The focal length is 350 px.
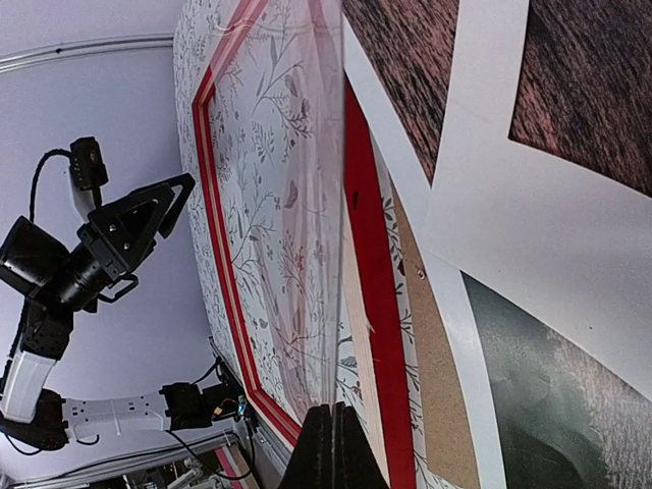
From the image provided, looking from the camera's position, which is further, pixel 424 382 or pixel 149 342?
pixel 149 342

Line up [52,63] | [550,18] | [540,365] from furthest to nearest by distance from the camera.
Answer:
[52,63] > [540,365] > [550,18]

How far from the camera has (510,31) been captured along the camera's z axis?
0.083 metres

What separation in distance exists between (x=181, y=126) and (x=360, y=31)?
23.20 inches

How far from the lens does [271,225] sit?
290 millimetres

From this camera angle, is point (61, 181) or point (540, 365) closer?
point (540, 365)

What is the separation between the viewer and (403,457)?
0.568ft

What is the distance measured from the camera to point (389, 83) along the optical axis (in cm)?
13.1

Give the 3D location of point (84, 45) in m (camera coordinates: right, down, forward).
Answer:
(-0.547, -0.442, 0.556)

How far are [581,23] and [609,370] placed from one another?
100 millimetres

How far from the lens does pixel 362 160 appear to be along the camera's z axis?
15.4cm

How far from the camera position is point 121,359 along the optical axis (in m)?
0.684

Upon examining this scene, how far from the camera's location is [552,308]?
92mm

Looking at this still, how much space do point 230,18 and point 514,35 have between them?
305 millimetres

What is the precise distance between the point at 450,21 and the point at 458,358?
0.129 metres

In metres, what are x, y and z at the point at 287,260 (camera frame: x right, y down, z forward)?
(-0.032, 0.014, 0.274)

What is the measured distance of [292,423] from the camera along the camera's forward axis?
35.7 centimetres
